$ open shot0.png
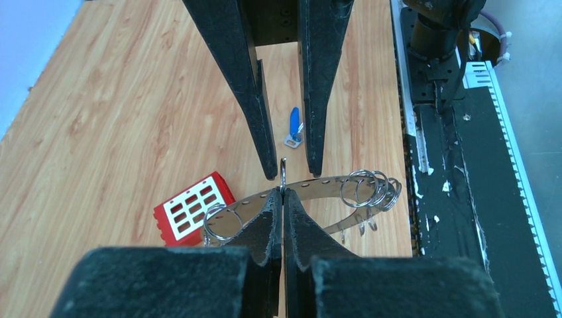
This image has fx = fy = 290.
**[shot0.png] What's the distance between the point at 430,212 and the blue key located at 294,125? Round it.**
22 centimetres

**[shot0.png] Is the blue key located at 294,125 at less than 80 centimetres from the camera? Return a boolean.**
true

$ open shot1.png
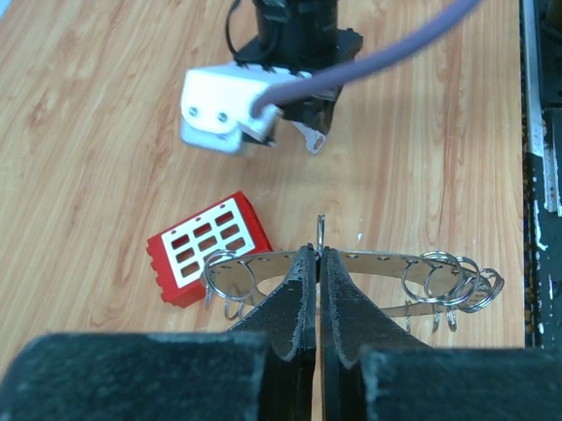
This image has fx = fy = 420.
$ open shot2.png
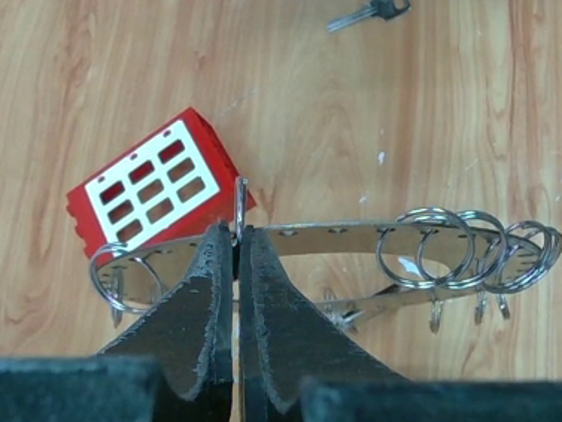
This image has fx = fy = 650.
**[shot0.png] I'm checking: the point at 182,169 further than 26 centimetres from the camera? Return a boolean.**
true

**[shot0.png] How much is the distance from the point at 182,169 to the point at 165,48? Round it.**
28 centimetres

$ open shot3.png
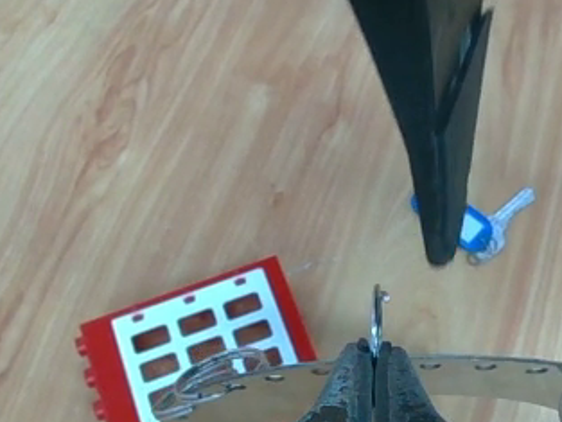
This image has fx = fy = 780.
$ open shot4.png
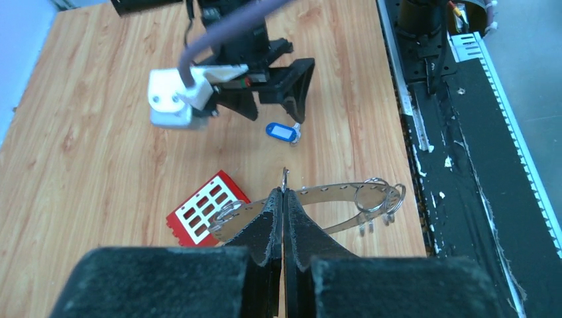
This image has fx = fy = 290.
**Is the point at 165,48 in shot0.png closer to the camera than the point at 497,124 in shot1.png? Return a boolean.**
false

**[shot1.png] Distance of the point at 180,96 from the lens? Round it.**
50 centimetres

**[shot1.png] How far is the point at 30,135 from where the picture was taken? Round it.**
53 centimetres

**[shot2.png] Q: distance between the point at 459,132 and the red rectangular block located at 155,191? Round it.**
17 centimetres

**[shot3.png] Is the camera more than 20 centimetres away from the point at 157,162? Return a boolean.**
true

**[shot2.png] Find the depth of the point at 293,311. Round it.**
10 centimetres

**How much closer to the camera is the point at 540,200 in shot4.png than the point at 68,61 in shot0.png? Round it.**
28 centimetres

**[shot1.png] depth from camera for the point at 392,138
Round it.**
40 centimetres

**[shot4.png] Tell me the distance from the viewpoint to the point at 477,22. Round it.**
43 centimetres

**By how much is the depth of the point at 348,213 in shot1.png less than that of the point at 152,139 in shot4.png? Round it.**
8 centimetres

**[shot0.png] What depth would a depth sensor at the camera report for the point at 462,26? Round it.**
35 centimetres

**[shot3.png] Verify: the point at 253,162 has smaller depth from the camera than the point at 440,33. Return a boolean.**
false

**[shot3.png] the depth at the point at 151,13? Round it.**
49 centimetres

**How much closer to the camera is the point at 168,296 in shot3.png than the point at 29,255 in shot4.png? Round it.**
6 centimetres

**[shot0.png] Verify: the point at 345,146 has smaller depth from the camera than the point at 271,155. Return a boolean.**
false

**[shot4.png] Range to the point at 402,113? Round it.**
40 centimetres

